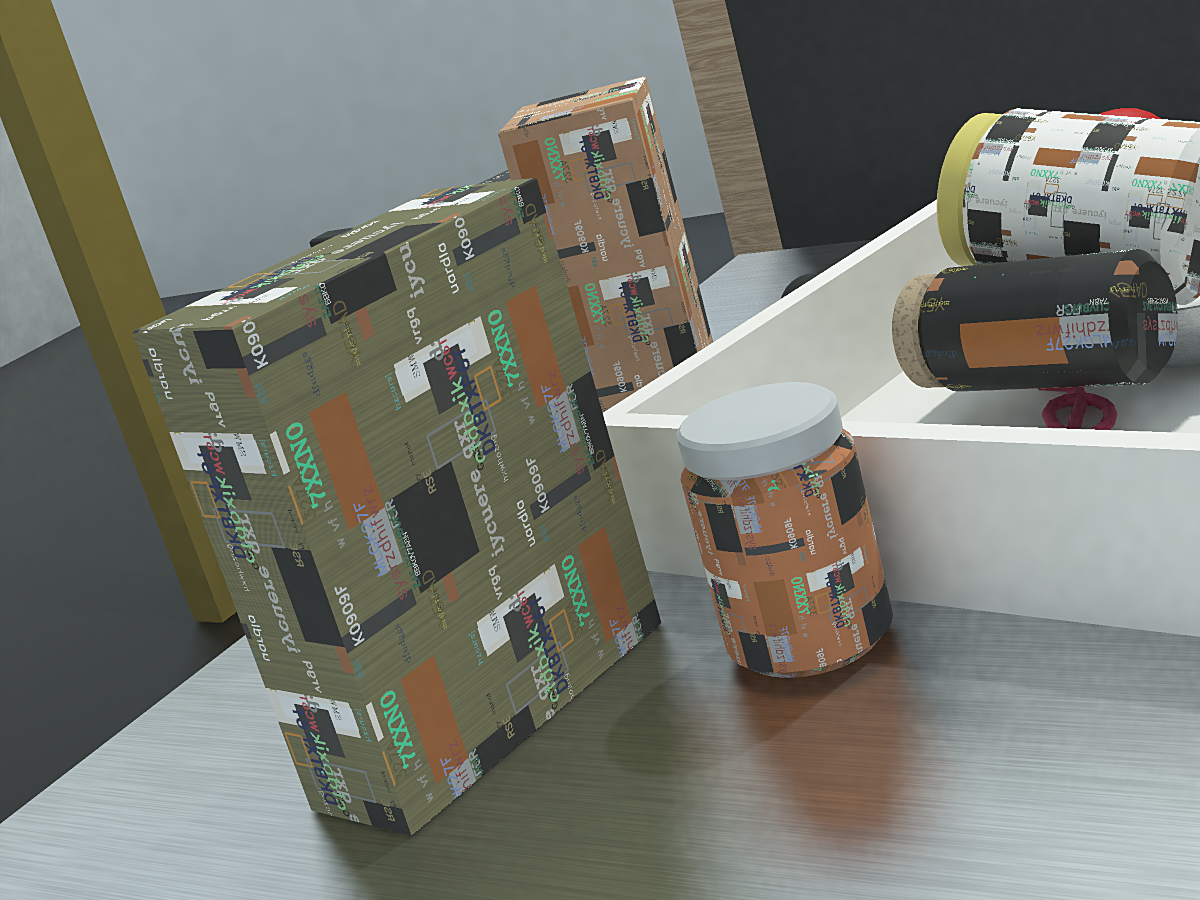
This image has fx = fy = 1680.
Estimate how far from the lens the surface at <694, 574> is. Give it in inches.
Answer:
30.3 in
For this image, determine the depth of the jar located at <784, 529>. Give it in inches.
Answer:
24.8 in
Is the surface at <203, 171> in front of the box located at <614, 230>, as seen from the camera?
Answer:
no
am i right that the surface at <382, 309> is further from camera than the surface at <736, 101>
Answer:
no
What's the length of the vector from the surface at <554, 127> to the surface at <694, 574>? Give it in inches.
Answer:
9.3 in
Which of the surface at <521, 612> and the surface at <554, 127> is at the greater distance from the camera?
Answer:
the surface at <554, 127>
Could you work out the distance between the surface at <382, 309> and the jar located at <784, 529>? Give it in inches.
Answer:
6.7 in
